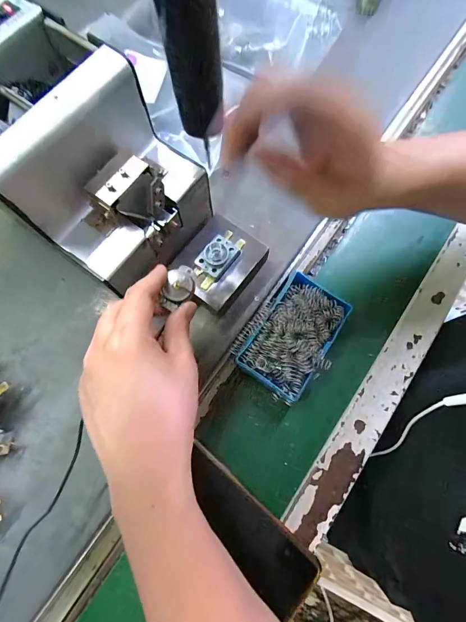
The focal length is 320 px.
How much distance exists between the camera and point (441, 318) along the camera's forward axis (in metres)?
0.351

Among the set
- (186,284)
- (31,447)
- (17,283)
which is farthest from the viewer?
(17,283)

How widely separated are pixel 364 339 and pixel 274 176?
27.9cm

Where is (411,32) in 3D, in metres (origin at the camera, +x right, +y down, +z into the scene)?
(0.290, -0.450, 0.525)

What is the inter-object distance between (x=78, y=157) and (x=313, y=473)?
33.5cm

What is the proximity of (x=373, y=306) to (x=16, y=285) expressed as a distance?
40.7 centimetres

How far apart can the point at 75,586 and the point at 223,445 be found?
17.4 cm

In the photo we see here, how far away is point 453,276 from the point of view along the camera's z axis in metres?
0.365

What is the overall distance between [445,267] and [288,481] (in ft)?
0.950

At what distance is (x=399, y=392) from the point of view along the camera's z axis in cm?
33.1

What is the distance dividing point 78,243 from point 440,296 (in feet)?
1.207

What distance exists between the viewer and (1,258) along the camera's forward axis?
13.53 inches

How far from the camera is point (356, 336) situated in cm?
39.8

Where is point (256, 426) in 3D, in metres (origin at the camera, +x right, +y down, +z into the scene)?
(0.023, 0.116, 0.325)

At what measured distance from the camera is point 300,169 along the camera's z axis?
0.181m

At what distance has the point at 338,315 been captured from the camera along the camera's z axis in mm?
324

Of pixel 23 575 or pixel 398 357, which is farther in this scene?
pixel 398 357

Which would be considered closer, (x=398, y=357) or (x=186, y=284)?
(x=186, y=284)

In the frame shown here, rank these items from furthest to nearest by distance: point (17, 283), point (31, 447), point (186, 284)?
point (17, 283)
point (31, 447)
point (186, 284)

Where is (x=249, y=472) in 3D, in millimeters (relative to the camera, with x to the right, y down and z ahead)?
(16, 157, 315)

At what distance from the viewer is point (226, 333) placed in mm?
318

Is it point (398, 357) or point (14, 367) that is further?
point (398, 357)

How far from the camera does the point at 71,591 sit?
28.4cm
